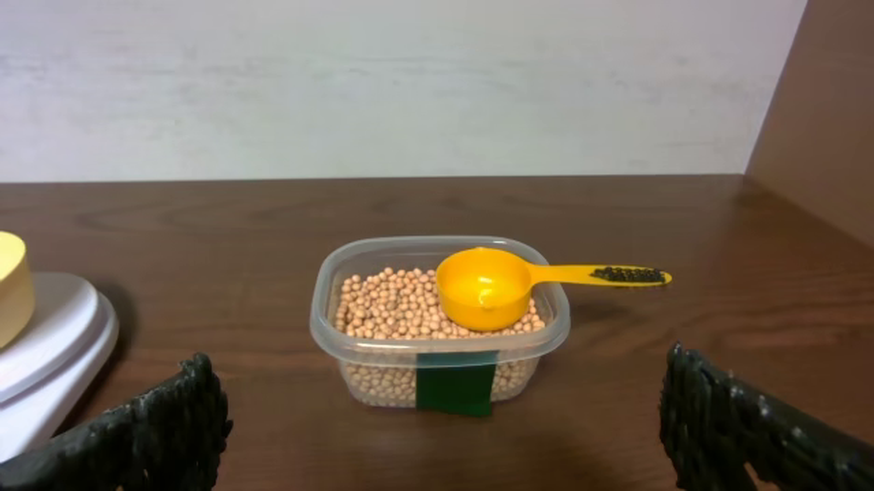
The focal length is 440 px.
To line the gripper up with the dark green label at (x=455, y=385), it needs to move 1.3 cm to the right.
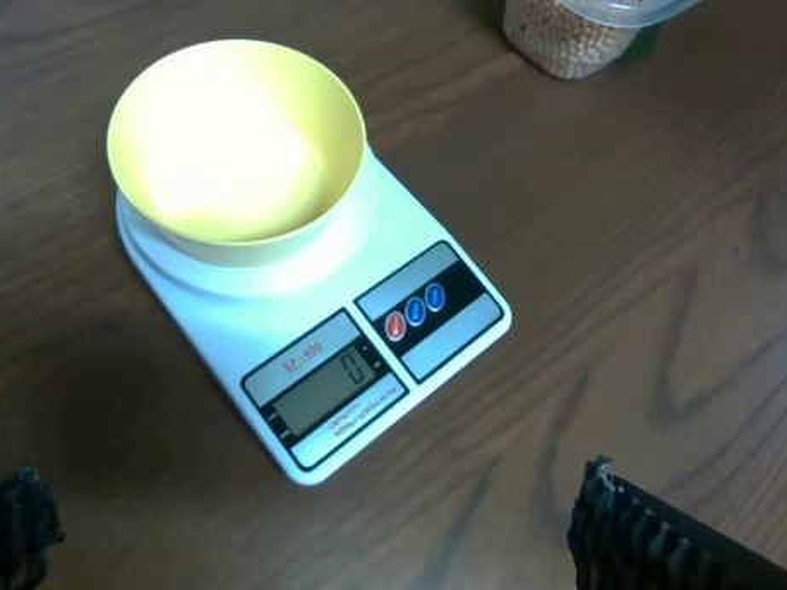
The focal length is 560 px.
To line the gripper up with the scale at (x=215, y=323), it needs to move 5.2 cm to the left.
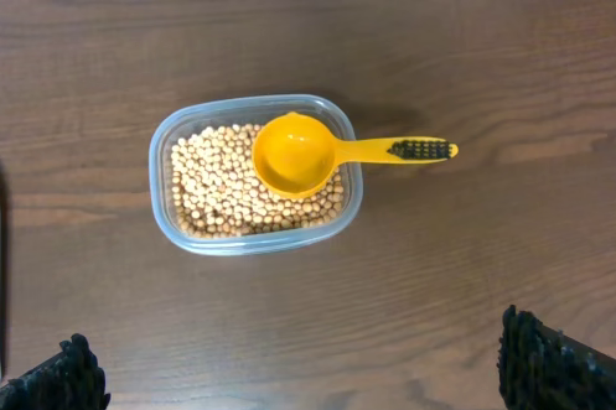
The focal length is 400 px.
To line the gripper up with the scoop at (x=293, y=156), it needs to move 0.4 cm to the right.
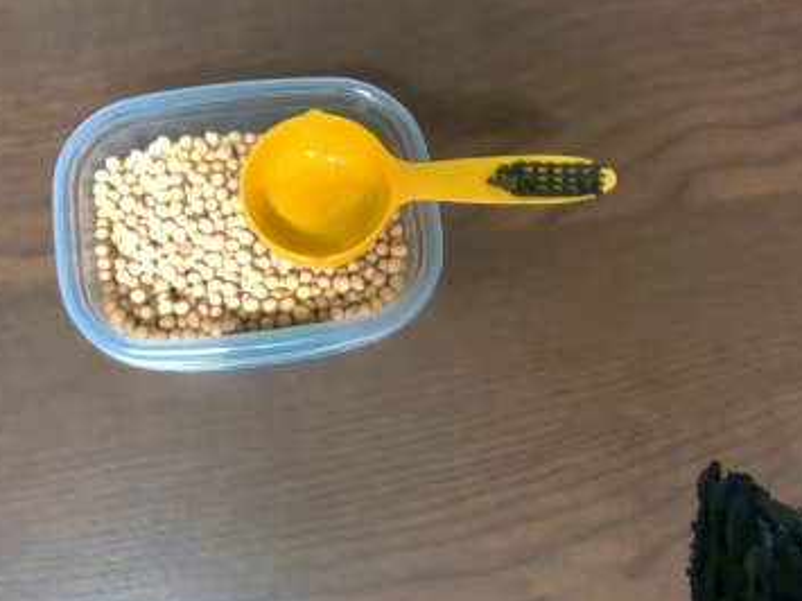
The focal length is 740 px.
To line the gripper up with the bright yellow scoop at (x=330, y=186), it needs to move 1.1 cm to the right.
